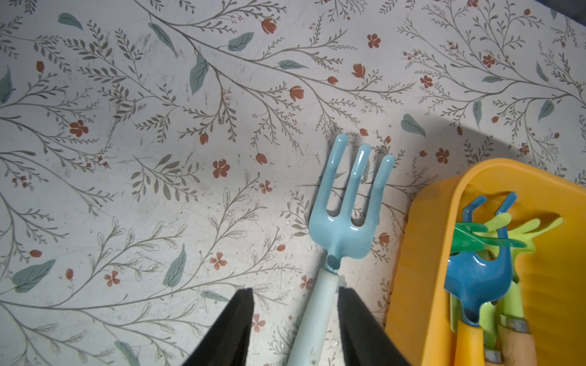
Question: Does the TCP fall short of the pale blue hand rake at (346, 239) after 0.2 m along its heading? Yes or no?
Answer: no

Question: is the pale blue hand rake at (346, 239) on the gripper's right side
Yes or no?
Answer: yes

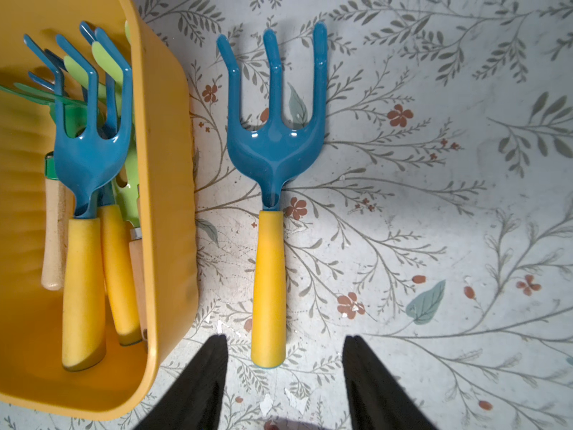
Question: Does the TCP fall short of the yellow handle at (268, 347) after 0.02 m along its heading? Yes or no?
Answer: yes

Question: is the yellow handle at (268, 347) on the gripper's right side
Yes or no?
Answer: no

